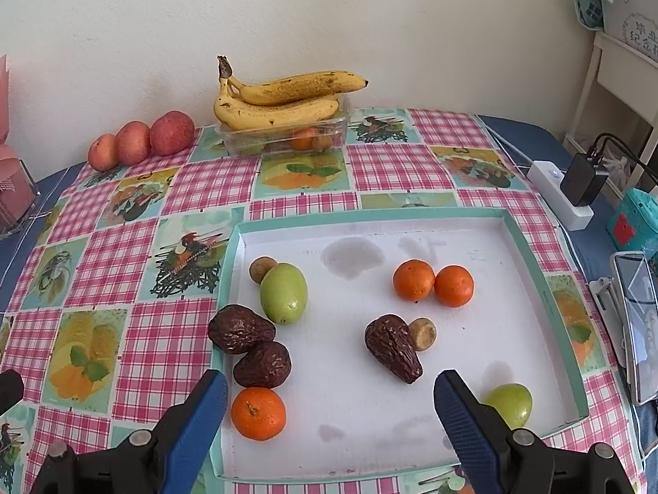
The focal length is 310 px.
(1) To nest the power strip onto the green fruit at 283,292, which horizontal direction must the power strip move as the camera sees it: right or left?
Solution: Left
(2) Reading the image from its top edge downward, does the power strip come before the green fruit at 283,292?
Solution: Yes
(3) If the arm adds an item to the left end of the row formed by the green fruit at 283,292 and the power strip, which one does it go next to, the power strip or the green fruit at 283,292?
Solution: The green fruit
